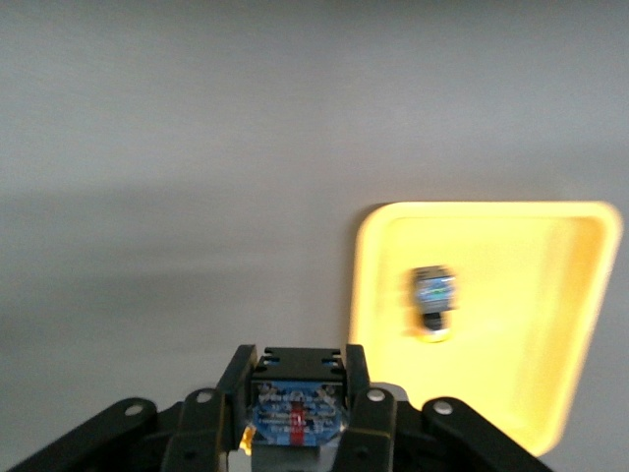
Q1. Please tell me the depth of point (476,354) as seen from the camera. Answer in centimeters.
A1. ~44.9 cm.

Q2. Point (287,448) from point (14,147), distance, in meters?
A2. ~0.352 m.

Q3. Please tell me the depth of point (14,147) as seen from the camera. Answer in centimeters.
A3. ~32.8 cm.

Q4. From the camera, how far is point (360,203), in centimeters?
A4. ~37.3 cm.

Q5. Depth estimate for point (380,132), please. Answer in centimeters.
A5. ~35.3 cm.

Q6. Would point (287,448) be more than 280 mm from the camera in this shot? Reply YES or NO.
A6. NO.

